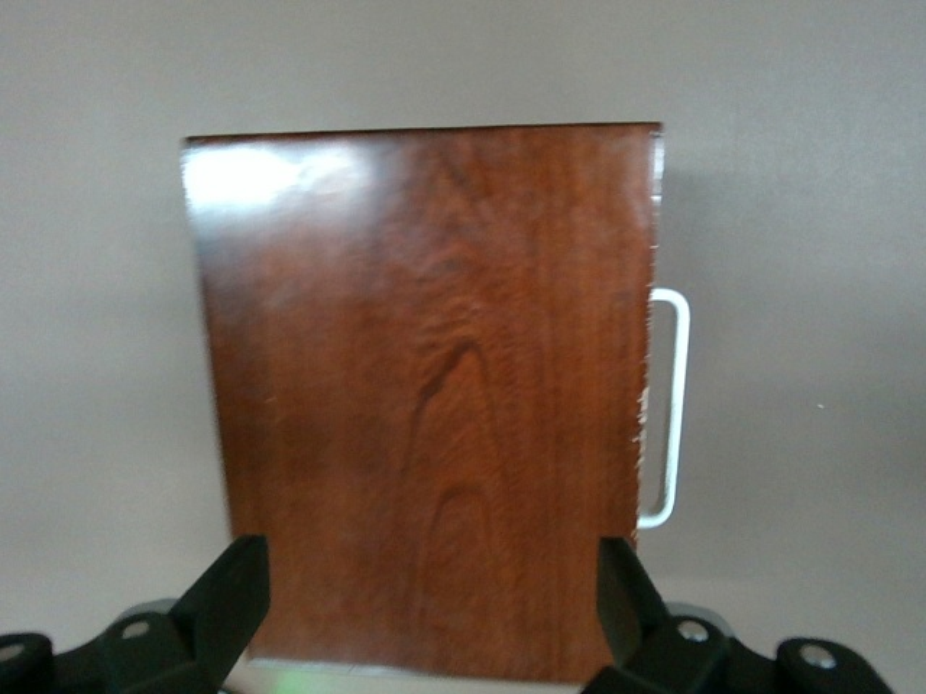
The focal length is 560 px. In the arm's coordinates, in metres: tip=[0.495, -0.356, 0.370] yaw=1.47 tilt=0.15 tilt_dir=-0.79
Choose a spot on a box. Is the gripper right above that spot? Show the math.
Box: pixel (434, 391)
Spot straight below the gripper: (476, 404)
Gap right in the picture ≈ -0.024 m
Gap up in the picture ≈ 0.008 m
Picture right, in the arm's axes = (cos(yaw), sin(yaw)) = (cos(1.47), sin(1.47)) = (0.101, 0.995)
Picture up, in the arm's axes = (-sin(yaw), cos(yaw)) = (-0.995, 0.101)
Move = gap right · picture right + gap up · picture up = -0.024 · (0.101, 0.995) + 0.008 · (-0.995, 0.101) = (-0.010, -0.023) m
Goal = tip + move = (0.495, -0.356) + (-0.010, -0.023) = (0.485, -0.379) m
Distance to move = √((-0.010)² + (-0.023)²) = 0.025 m
Lined up (within 0.02 m)? 0.025 ≥ 0.02, so no
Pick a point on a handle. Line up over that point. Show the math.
Handle: pixel (677, 407)
Spot straight below the gripper: (476, 404)
Gap right in the picture ≈ 0.173 m
Gap up in the picture ≈ -0.065 m
Picture right, in the arm's axes = (cos(yaw), sin(yaw)) = (cos(1.47), sin(1.47)) = (0.101, 0.995)
Picture up, in the arm's axes = (-sin(yaw), cos(yaw)) = (-0.995, 0.101)
Move = gap right · picture right + gap up · picture up = 0.173 · (0.101, 0.995) + (-0.065) · (-0.995, 0.101) = (0.082, 0.166) m
Goal = tip + move = (0.495, -0.356) + (0.082, 0.166) = (0.577, -0.190) m
Distance to move = √(0.082² + 0.166²) = 0.185 m
Already lined up (within 0.02 m)? 0.185 ≥ 0.02, so no
